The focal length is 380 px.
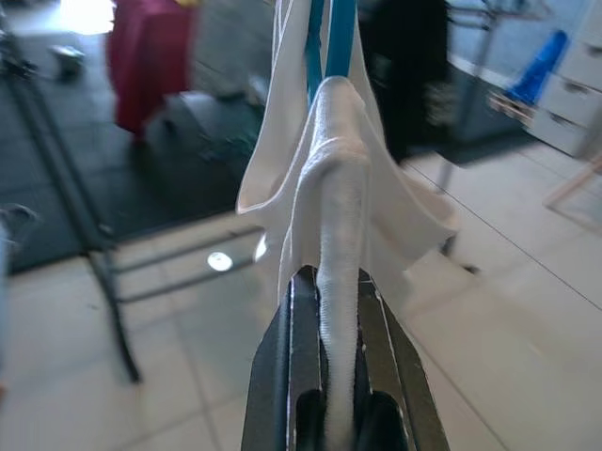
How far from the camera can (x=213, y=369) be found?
912 mm

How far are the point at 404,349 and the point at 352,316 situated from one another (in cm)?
1.1

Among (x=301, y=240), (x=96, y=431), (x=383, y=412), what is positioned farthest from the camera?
(x=96, y=431)

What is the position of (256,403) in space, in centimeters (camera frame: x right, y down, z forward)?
(-0.8, 3.1, 6.4)

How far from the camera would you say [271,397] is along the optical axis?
63 mm

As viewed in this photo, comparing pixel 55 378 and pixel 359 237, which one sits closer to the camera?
pixel 359 237

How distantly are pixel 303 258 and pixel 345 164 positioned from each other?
0.027 metres

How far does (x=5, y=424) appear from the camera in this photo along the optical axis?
2.640 feet

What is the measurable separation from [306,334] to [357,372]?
1.2 centimetres

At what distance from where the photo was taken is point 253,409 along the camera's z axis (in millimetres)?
65

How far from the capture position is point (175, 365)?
91.2 cm

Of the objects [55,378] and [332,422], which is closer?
[332,422]

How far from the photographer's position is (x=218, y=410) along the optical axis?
2.787 feet

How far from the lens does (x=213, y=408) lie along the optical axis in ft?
2.793

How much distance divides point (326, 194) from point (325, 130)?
22mm

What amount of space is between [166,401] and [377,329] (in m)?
0.925

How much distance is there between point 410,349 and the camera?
7.2cm

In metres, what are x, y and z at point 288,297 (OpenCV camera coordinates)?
(-0.003, 0.015, 0.077)

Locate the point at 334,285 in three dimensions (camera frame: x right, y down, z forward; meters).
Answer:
(0.006, 0.013, 0.077)

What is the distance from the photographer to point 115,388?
0.865 meters

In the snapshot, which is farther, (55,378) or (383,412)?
(55,378)

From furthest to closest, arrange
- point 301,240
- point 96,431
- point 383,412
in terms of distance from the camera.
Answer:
point 96,431
point 301,240
point 383,412

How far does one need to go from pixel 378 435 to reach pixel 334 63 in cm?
10.1
